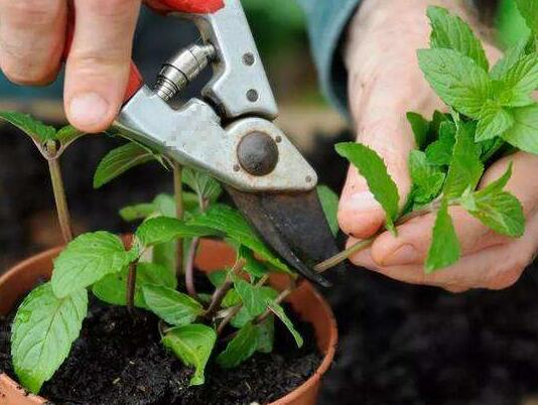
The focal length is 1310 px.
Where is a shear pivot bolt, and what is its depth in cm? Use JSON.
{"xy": [258, 153], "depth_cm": 52.7}
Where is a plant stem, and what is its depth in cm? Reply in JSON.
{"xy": [373, 238], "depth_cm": 53.9}
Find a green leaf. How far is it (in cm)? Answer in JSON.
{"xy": [45, 333], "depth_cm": 52.3}
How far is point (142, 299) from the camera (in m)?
0.566
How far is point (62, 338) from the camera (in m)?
0.519
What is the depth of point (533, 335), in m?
0.765
